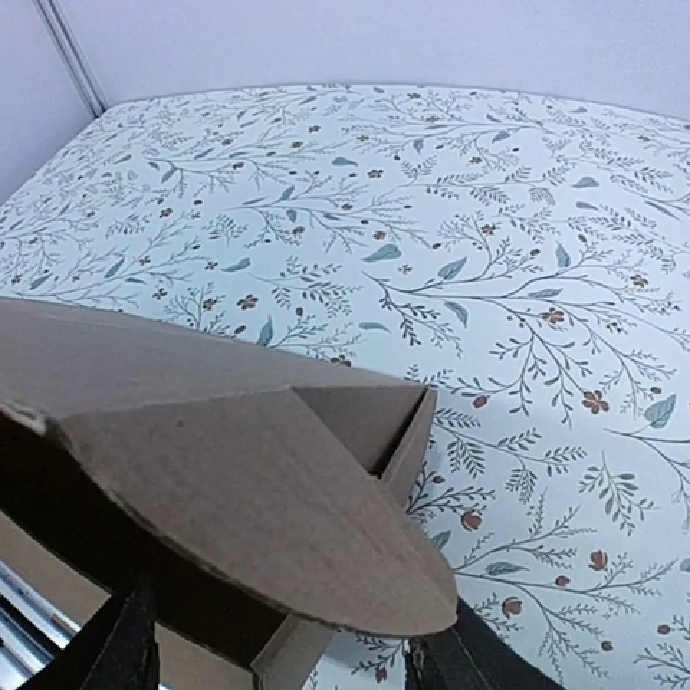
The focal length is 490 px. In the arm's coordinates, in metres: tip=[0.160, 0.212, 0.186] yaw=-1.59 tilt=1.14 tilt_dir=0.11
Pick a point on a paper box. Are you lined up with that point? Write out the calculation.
Paper box: at (227, 460)
Where the gripper would land, going straight down: (279, 594)
Error right in the picture ≈ 0.003 m
Error up in the picture ≈ 0.015 m
Picture right, in the arm's axes = (cos(yaw), sin(yaw)) = (cos(-1.59), sin(-1.59)) = (-0.019, -1.000)
Picture up, in the arm's axes = (-sin(yaw), cos(yaw)) = (1.000, -0.019)
Move = error right × picture right + error up × picture up = 0.003 × (-0.019, -1.000) + 0.015 × (1.000, -0.019) = (0.015, -0.003) m
Target = tip + move = (0.160, 0.212) + (0.015, -0.003) = (0.175, 0.209) m
Length of the move = √(0.015² + (-0.003)²) = 0.015 m
Lined up (within 0.02 m)? 0.015 < 0.02, so yes
